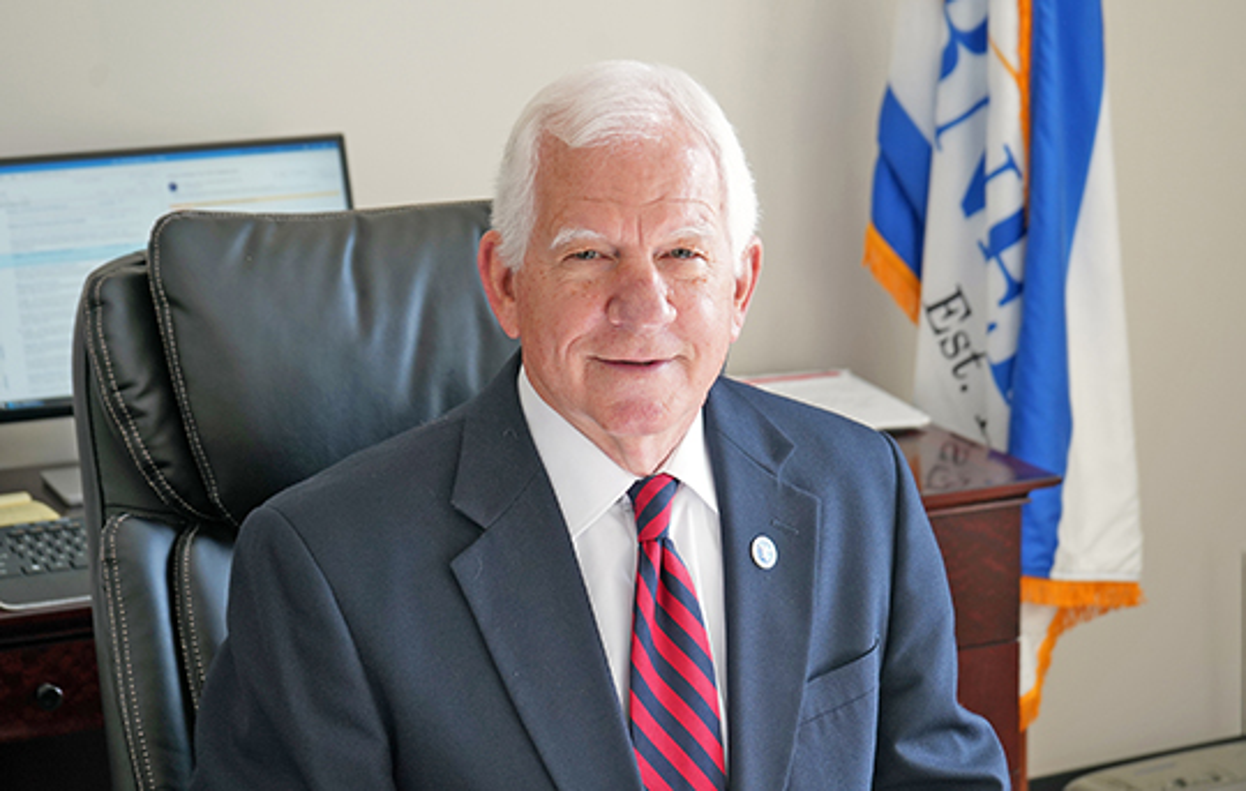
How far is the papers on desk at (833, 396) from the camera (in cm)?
207.9
